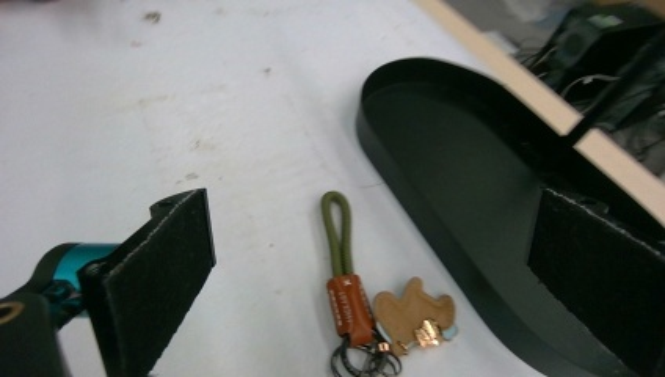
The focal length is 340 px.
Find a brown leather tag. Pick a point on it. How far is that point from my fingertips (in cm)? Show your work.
Where the fingertips would meet: at (359, 208), depth ≈ 11.2 cm
Brown leather tag: at (350, 305), depth ≈ 19.6 cm
Forward = object depth - fingertip depth = 19.6 - 11.2 = 8.4 cm
Right of the fingertips ≈ 0.2 cm
Down from the fingertips ≈ 6.1 cm
Distance = √(forward² + right² + down²) = √(8.4² + 0.2² + 6.1²) = 10.4 cm
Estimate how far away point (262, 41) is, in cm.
37.4
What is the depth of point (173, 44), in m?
0.351
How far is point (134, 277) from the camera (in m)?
0.060
